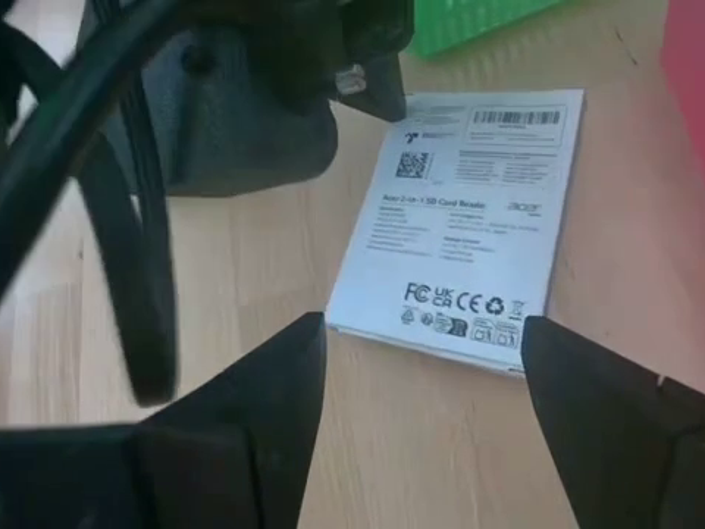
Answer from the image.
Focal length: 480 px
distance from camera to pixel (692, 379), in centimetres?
Around 15.6 cm.
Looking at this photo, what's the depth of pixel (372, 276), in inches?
Around 7.6 in.
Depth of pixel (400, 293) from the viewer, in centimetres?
Around 18.5 cm.
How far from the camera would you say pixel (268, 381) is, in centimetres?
Around 7.0 cm.
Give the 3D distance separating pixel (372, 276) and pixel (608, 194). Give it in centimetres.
Around 10.2 cm.
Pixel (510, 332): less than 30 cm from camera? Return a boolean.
True
